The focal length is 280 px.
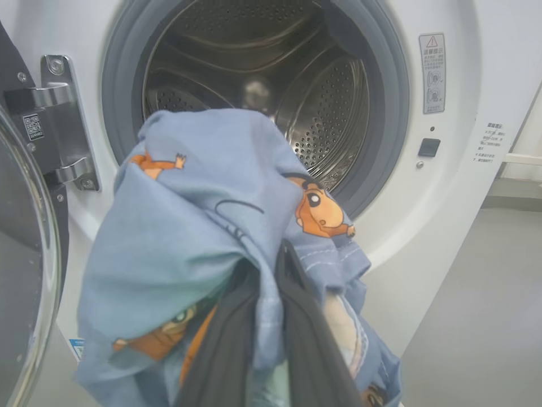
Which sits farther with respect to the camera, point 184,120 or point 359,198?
point 359,198

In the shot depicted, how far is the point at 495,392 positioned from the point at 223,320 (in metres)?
0.743

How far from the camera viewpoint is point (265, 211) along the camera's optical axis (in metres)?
0.085

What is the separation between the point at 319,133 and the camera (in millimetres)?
374

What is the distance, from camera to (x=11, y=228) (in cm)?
18.1

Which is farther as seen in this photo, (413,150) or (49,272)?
(413,150)

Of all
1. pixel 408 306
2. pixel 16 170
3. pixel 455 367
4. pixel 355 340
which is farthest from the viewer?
pixel 455 367

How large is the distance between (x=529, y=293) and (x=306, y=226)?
105.7 cm

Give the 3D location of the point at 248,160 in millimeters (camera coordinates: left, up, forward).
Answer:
(8, 14, 94)

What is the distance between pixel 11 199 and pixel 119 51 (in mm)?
175

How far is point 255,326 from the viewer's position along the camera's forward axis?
72mm

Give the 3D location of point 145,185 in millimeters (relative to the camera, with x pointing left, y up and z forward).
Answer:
(39, 6, 88)

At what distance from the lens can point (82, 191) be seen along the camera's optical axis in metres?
0.331

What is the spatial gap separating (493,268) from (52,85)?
1.191 meters

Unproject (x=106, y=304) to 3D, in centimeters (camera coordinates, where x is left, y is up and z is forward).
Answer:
(5.1, -3.1, 8.4)

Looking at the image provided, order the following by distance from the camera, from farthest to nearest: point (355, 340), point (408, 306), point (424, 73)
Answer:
1. point (408, 306)
2. point (424, 73)
3. point (355, 340)

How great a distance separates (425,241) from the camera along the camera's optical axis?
381 mm

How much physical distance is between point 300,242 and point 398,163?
295 millimetres

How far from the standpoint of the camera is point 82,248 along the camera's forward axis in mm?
346

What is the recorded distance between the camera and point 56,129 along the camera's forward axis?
0.273 metres

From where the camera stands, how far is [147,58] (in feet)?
0.939

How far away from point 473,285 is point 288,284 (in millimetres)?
979

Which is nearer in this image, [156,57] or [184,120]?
[184,120]
